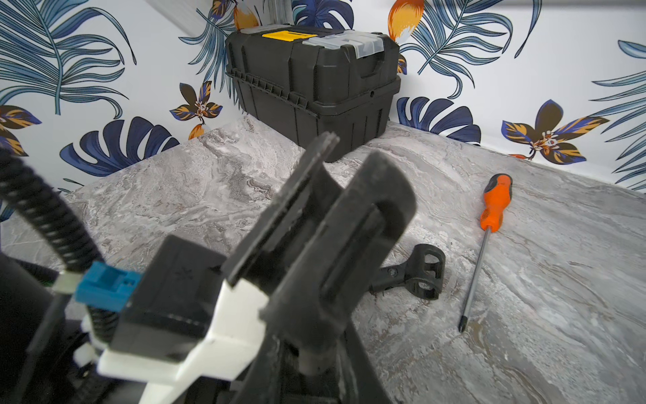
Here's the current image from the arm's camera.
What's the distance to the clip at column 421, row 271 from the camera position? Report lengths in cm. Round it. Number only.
24
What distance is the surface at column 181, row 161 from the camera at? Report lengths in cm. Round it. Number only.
47
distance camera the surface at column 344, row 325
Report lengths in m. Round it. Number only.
0.07
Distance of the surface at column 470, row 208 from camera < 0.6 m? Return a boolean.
True
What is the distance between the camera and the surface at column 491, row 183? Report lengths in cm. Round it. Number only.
35
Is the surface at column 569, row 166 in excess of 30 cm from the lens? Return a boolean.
True
